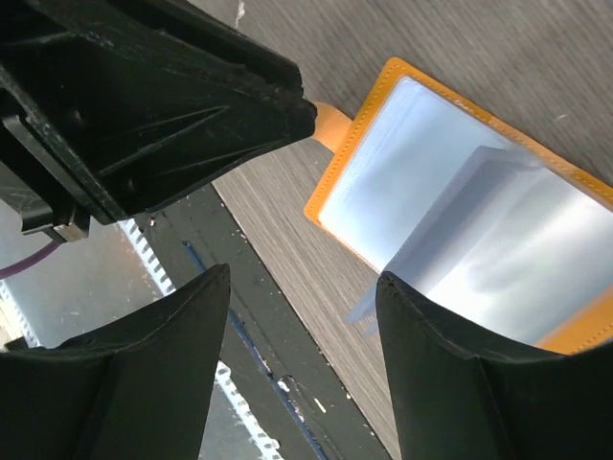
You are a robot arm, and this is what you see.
Looking through the camera, pixel [557, 20] is about 15 centimetres away.
Of the black mounting rail @ [277, 363] and pixel [379, 316], the one sitting further away is the black mounting rail @ [277, 363].
The distance between the lens and pixel [46, 110] is 10 centimetres.
The depth of pixel [463, 184] is 18 centimetres.
In this image, the depth of pixel [575, 34] is roughly 15 centimetres.
The black mounting rail @ [277, 363] and pixel [379, 316] sit about 18 centimetres from each other.
The segment joining pixel [575, 34] and pixel [414, 157] has a length of 8 centimetres.
In camera coordinates, pixel [579, 103] has a depth of 15 centimetres.
